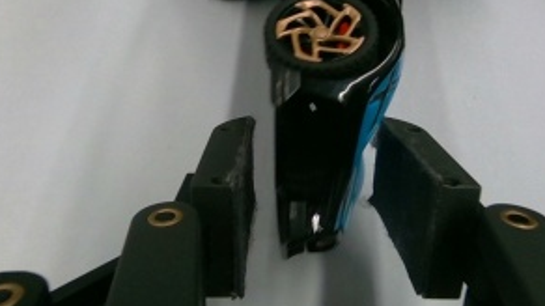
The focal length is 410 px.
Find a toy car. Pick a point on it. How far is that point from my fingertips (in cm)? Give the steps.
Where the fingertips would meet: pixel (314, 150), depth ≈ 11.4 cm
Toy car: pixel (333, 34), depth ≈ 7.3 cm
Ahead = object depth - fingertip depth = 7.3 - 11.4 = -4.1 cm
Right of the fingertips ≈ 0.0 cm
Down from the fingertips ≈ -2.3 cm
Straight-line distance = √(ahead² + right² + down²) = √((-4.1)² + 0.0² + (-2.3)²) = 4.7 cm
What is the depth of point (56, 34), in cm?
16.4
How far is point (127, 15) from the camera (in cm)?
17.0
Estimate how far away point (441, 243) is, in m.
0.072
